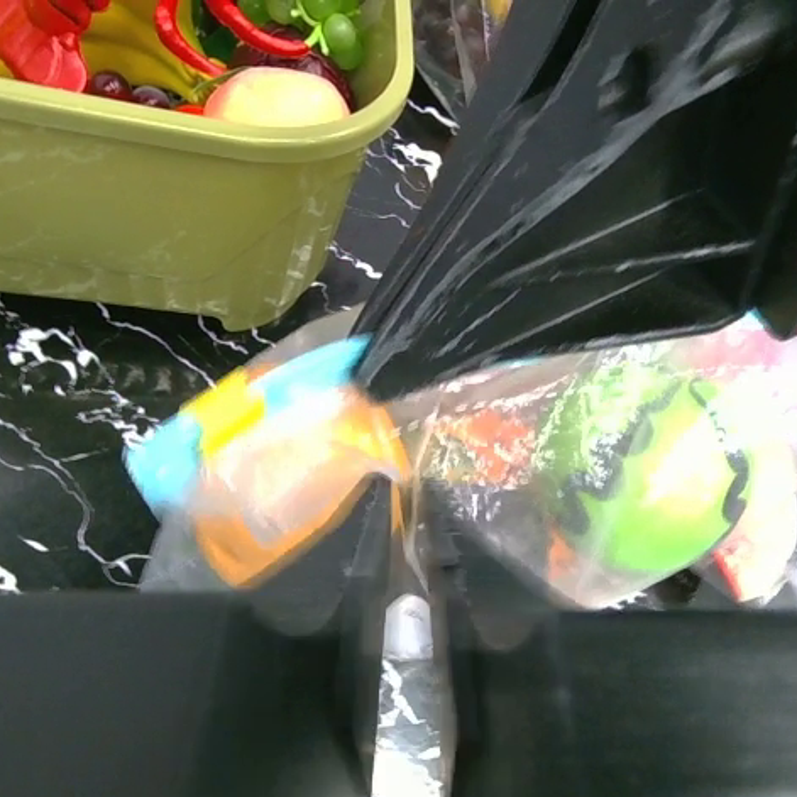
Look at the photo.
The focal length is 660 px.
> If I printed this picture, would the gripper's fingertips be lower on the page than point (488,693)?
no
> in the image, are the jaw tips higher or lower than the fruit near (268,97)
lower
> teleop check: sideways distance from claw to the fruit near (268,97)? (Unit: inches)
2.6 in to the left
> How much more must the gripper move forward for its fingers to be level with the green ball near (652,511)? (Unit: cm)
2.6 cm
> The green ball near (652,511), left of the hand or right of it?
right
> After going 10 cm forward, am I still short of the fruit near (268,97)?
yes
